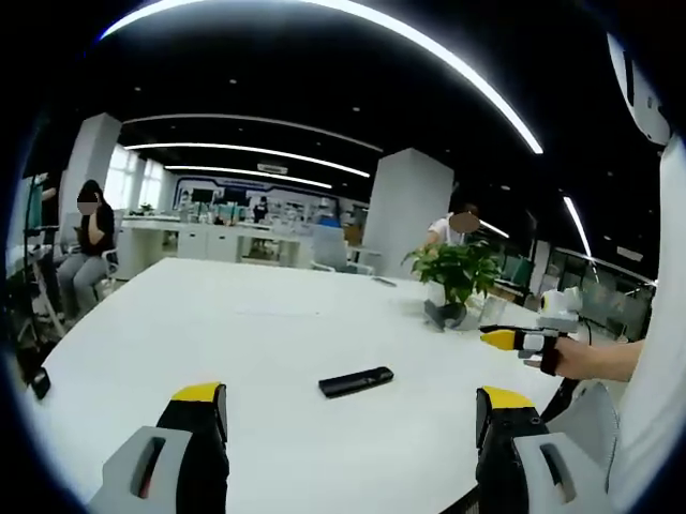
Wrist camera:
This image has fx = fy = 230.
The range from the camera to point 284,201 is 169.4 inches.
Point 496,314 has a depth from the camera of 28.6 inches.
The z-distance from the camera to point 187,238 is 74.6 inches.
The 3D distance between point 284,201 and point 238,396 comes to 178.4 inches.
The camera's distance to point 238,396 comes out to 11.1 inches.
Point 284,404 sits 11.7 inches from the camera.
